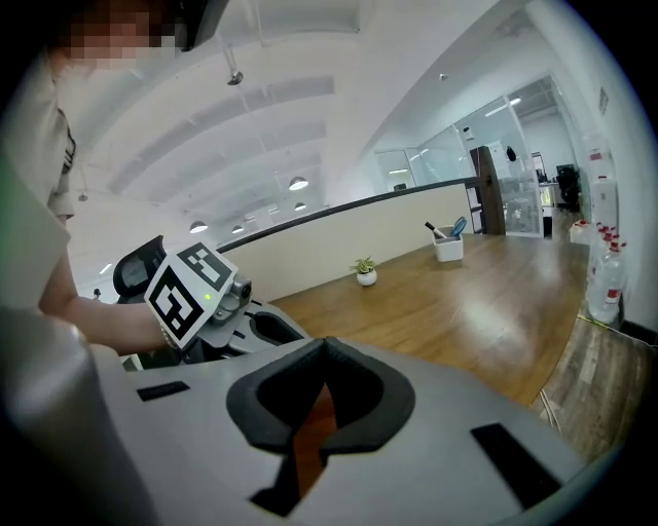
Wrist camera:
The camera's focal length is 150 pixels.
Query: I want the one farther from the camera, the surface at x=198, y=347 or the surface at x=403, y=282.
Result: the surface at x=403, y=282
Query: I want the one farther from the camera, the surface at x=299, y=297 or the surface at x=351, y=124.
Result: the surface at x=351, y=124
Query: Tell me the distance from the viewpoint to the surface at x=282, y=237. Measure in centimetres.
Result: 60.2 cm
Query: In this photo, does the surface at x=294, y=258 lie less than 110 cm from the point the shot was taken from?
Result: yes
